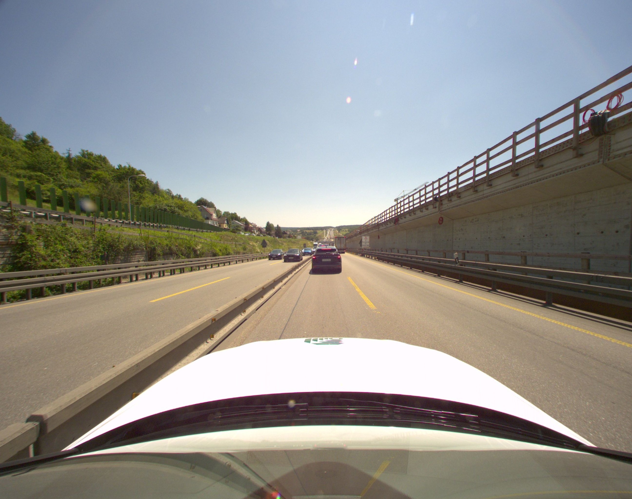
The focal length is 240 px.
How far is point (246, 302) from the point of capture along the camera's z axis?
5357 mm

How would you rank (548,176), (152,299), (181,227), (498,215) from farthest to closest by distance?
(181,227) > (498,215) > (548,176) > (152,299)

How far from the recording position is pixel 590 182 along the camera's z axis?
7.93 meters

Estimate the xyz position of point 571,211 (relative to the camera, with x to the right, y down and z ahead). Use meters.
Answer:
(9.44, -1.35, 8.89)

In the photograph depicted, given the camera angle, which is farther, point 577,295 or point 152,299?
point 152,299

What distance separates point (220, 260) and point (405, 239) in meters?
20.1

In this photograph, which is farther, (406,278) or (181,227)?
(181,227)

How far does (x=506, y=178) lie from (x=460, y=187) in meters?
3.66

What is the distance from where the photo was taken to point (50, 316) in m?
5.59

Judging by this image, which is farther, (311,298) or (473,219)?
(473,219)

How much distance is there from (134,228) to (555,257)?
946 inches

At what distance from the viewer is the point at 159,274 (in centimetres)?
1366

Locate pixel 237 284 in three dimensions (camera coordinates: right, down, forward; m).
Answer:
(-3.54, 1.55, 10.09)

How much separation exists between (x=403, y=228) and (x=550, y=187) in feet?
61.2

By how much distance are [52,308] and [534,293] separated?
14.0 meters

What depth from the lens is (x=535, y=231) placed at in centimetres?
1043

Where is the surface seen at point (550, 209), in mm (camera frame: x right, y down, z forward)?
(9454, -1567, 9699)

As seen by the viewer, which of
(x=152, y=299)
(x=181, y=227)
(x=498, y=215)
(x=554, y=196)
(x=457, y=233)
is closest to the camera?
(x=152, y=299)

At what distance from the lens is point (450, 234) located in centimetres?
1755

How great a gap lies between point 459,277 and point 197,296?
409 inches

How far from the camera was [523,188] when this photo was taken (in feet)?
32.5

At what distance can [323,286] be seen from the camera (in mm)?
9097

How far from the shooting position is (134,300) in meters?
7.17
